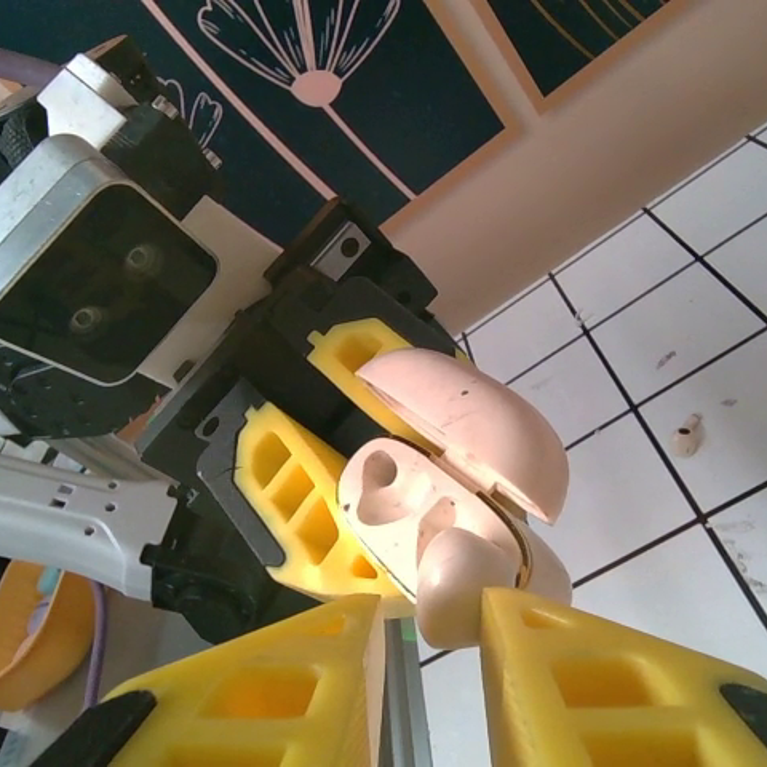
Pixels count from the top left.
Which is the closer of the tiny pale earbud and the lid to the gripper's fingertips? the lid
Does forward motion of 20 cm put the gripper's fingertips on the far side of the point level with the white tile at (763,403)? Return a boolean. false
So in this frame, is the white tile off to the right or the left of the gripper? right
